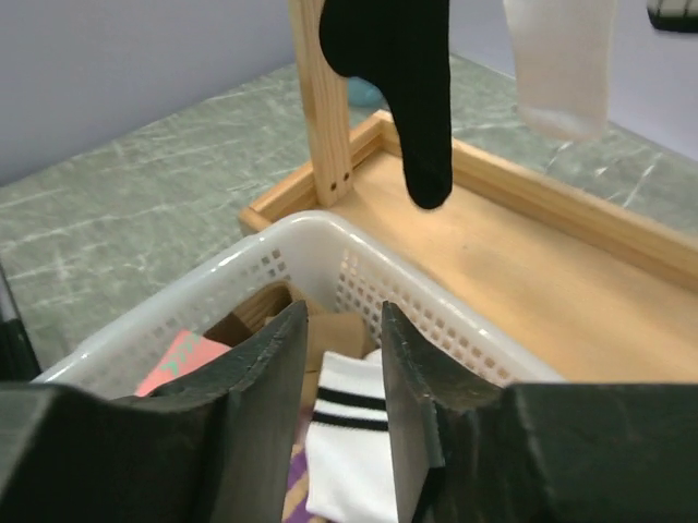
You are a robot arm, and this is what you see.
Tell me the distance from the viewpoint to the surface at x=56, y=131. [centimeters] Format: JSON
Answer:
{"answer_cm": 58.7}
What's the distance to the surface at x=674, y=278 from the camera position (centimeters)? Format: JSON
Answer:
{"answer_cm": 40.2}
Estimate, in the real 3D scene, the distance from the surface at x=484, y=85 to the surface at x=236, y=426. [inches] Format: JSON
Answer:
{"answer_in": 27.3}
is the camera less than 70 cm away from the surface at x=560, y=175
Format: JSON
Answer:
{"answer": true}
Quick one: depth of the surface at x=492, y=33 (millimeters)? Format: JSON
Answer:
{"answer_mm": 675}
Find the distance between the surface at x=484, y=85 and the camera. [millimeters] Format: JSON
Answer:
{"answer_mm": 659}
